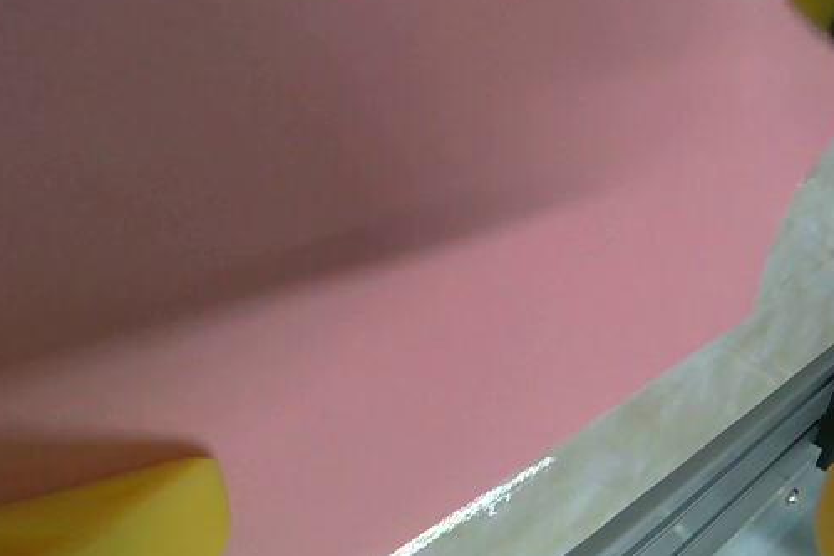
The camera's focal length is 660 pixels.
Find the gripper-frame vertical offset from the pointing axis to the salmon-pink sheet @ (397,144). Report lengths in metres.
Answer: 0.044 m up.
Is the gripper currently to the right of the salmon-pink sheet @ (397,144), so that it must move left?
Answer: Yes.
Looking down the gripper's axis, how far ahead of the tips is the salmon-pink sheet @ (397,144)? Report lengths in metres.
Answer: Roughly 0.021 m.
